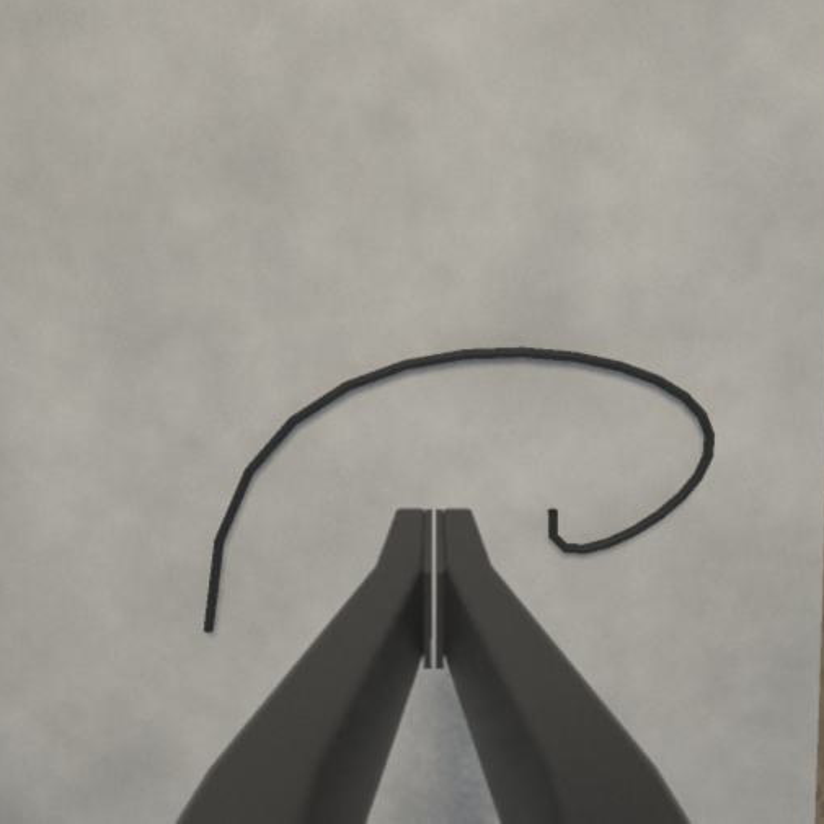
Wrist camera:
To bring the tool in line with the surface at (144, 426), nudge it left.
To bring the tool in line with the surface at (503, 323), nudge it right.
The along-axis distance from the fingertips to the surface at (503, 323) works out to 11.4 cm.
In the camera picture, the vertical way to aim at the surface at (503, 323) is up.
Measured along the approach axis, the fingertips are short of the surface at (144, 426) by 11.7 cm.
